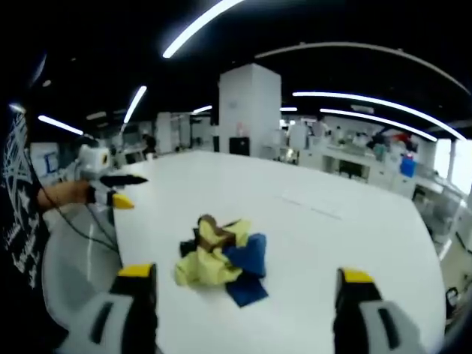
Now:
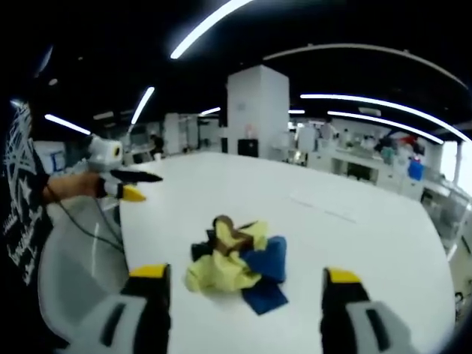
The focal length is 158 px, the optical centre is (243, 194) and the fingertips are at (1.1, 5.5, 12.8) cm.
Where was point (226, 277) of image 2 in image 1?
[209, 271]
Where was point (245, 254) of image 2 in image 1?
[227, 251]
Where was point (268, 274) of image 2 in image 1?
[248, 268]
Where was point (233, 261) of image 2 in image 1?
[216, 257]
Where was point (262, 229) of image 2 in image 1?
[245, 227]
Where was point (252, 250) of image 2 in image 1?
[234, 247]
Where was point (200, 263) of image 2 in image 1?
[187, 259]
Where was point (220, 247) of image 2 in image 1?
[204, 244]
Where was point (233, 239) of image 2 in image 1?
[217, 237]
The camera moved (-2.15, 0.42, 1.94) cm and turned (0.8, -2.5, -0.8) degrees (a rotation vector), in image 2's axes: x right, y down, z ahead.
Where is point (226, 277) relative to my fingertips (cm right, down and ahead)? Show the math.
Match in image 1: (209, 271)
Lens distortion: too large to triangulate
Depth by eye ≈ 21.4 cm
Right of the camera ≈ -2.6 cm
Down from the camera ≈ 12.4 cm
Offset = (right, down, depth) - fingertips = (-2.6, 12.4, 21.4) - (1.1, 5.5, 12.8) = (-3.7, 6.9, 8.6) cm
If I closed now, would that point be between the fingertips? no
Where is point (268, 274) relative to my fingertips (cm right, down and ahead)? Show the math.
Match in image 1: (248, 268)
Lens distortion: too large to triangulate
Depth by eye ≈ 22.5 cm
Right of the camera ≈ 3.9 cm
Down from the camera ≈ 12.5 cm
Offset = (right, down, depth) - fingertips = (3.9, 12.5, 22.5) - (1.1, 5.5, 12.8) = (2.8, 7.0, 9.7) cm
If I closed now, would that point be between the fingertips? no
